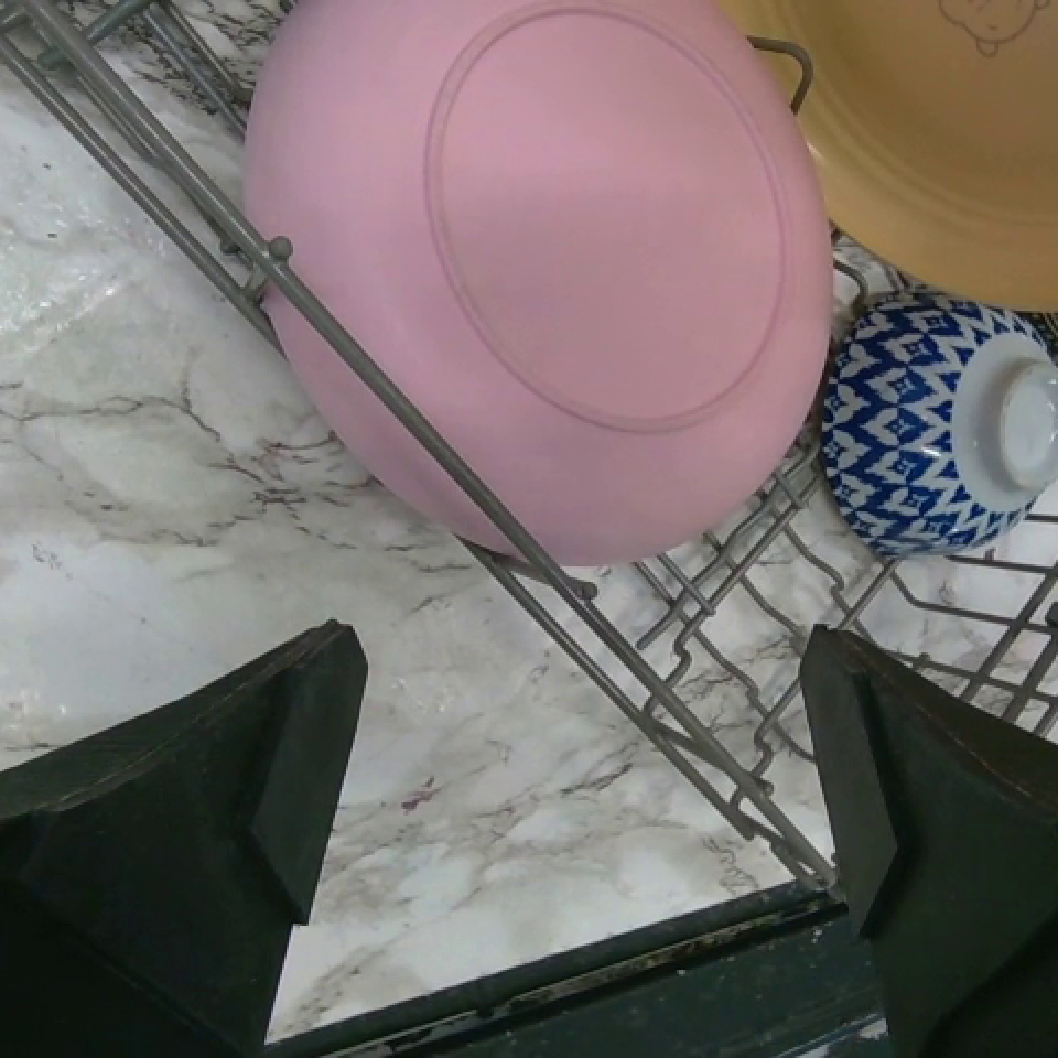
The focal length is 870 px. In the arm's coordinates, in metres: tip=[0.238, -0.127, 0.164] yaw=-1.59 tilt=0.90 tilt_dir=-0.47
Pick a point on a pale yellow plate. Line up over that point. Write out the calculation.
Pale yellow plate: pixel (953, 131)
Spot straight below the gripper: (373, 557)
Gap right in the picture ≈ 0.173 m
Gap up in the picture ≈ 0.140 m
Picture right, in the arm's axes = (cos(yaw), sin(yaw)) = (cos(-1.59), sin(-1.59)) = (-0.019, -1.000)
Picture up, in the arm's axes = (-sin(yaw), cos(yaw)) = (1.000, -0.019)
Move = gap right × picture right + gap up × picture up = 0.173 × (-0.019, -1.000) + 0.140 × (1.000, -0.019) = (0.137, -0.176) m
New position = tip + move = (0.238, -0.127) + (0.137, -0.176) = (0.375, -0.303) m
Length of the move = √(0.137² + (-0.176)²) = 0.223 m
Lined up already (within 0.02 m)? 0.223 ≥ 0.02, so no
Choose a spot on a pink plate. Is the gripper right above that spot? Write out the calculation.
Pink plate: pixel (552, 203)
Spot straight below the gripper: (373, 557)
Gap right in the picture ≈ 0.036 m
Gap up in the picture ≈ 0.102 m
Picture right, in the arm's axes = (cos(yaw), sin(yaw)) = (cos(-1.59), sin(-1.59)) = (-0.019, -1.000)
Picture up, in the arm's axes = (-sin(yaw), cos(yaw)) = (1.000, -0.019)
Move = gap right × picture right + gap up × picture up = 0.036 × (-0.019, -1.000) + 0.102 × (1.000, -0.019) = (0.101, -0.038) m
New position = tip + move = (0.238, -0.127) + (0.101, -0.038) = (0.339, -0.165) m
Length of the move = √(0.101² + (-0.038)²) = 0.108 m
Lined up (within 0.02 m)? 0.108 ≥ 0.02, so no
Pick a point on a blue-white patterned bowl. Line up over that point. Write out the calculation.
Blue-white patterned bowl: pixel (948, 408)
Spot straight below the gripper: (373, 557)
Gap right in the picture ≈ 0.198 m
Gap up in the picture ≈ 0.051 m
Picture right, in the arm's axes = (cos(yaw), sin(yaw)) = (cos(-1.59), sin(-1.59)) = (-0.019, -1.000)
Picture up, in the arm's axes = (-sin(yaw), cos(yaw)) = (1.000, -0.019)
Move = gap right × picture right + gap up × picture up = 0.198 × (-0.019, -1.000) + 0.051 × (1.000, -0.019) = (0.047, -0.199) m
New position = tip + move = (0.238, -0.127) + (0.047, -0.199) = (0.285, -0.326) m
Length of the move = √(0.047² + (-0.199)²) = 0.204 m
Lined up already (within 0.02 m)? 0.204 ≥ 0.02, so no
